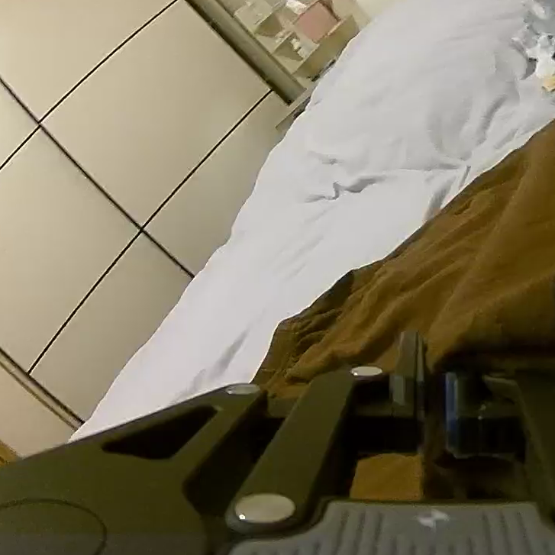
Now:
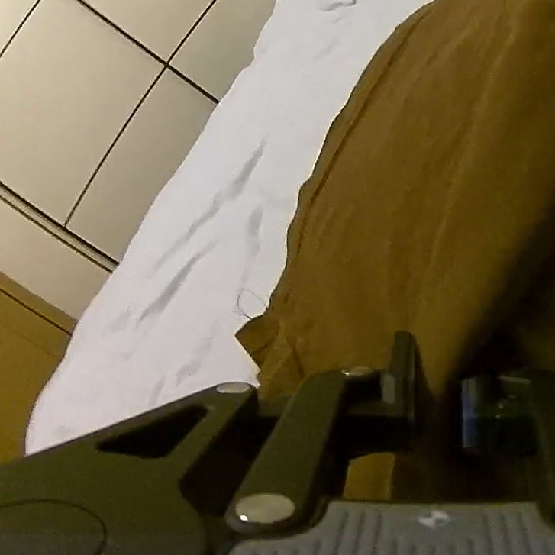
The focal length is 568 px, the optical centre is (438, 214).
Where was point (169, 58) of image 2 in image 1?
[145, 223]
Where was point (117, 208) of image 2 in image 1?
[82, 366]
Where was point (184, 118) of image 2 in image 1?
[157, 288]
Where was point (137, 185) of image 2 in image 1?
[104, 346]
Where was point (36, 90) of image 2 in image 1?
[12, 232]
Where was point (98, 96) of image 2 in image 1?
[72, 250]
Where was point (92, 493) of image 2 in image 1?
on the gripper
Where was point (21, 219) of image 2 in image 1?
out of view
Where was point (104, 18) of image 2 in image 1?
[85, 173]
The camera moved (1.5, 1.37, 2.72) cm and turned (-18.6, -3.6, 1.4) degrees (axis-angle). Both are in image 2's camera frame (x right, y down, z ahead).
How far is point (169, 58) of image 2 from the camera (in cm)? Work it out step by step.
Match in image 1: (145, 223)
Lens distortion: too large to triangulate
Depth: about 217.7 cm
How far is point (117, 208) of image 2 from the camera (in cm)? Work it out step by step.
Match in image 1: (82, 366)
Lens distortion: too large to triangulate
Depth: about 205.2 cm
